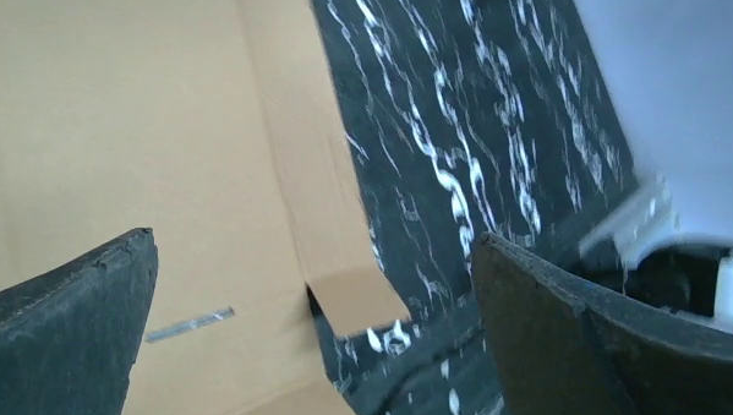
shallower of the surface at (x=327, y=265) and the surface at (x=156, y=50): the surface at (x=156, y=50)
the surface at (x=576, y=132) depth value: 0.683 metres
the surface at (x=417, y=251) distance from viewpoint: 0.474 metres
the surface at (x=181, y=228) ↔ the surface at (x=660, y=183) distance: 0.715 metres
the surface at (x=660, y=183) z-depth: 0.800 metres
